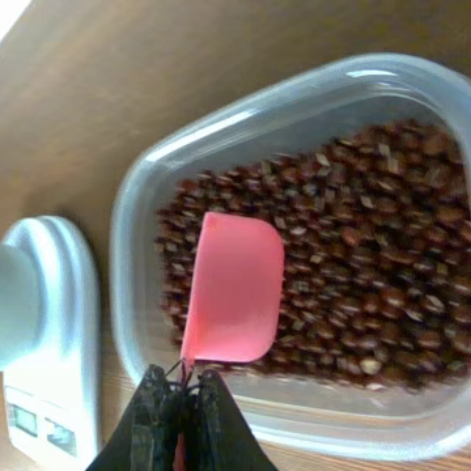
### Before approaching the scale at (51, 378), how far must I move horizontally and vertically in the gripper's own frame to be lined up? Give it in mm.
You'd move 118 mm left and 186 mm down.

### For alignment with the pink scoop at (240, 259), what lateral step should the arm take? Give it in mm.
12 mm right, approximately.

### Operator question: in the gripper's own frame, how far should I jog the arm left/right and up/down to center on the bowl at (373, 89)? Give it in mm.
You'd move 54 mm right and 58 mm up.

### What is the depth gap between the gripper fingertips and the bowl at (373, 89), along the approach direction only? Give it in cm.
6.0 cm.

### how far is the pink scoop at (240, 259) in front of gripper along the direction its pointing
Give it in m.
0.022 m ahead.

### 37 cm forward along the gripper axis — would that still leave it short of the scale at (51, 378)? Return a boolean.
False

